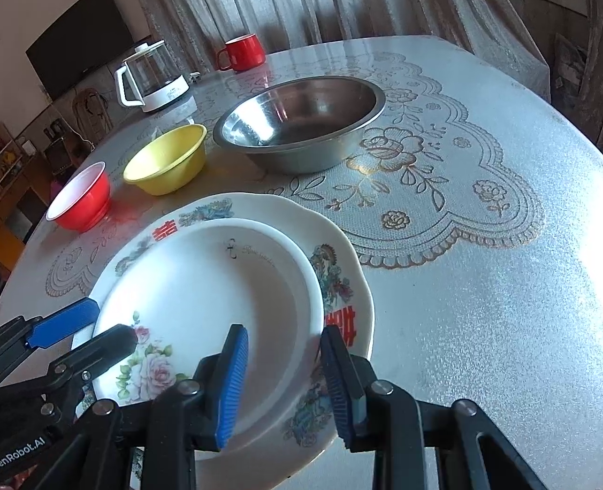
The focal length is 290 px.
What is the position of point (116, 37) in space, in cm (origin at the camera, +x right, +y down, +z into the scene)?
(-128.1, -151.7, 133.1)

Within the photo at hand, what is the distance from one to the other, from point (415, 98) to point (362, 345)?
364 mm

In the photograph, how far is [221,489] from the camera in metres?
0.084

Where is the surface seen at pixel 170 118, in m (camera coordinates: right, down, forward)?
(-0.276, -0.277, 0.531)

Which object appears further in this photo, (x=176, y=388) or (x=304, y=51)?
(x=304, y=51)

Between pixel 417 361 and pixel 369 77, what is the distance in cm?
45.3

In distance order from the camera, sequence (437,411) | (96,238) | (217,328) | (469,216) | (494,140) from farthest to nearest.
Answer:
(96,238), (494,140), (469,216), (217,328), (437,411)

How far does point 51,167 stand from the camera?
75.54 inches

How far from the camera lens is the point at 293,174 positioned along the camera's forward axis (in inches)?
10.79

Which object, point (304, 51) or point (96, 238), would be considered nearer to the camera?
point (96, 238)

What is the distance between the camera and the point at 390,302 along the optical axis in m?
0.174

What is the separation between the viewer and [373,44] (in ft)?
1.917

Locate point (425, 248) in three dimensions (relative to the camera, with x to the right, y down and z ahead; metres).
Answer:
(0.089, 0.002, 0.194)

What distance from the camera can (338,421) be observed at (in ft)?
0.242

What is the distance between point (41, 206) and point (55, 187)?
1.179 feet

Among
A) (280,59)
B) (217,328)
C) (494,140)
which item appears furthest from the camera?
(280,59)

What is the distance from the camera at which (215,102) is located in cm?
50.7

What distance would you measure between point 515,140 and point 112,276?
0.430m

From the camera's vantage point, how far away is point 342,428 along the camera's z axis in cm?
6.9

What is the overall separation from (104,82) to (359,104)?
2.345 m

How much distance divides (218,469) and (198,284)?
0.414 feet

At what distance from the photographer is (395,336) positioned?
6.28 inches
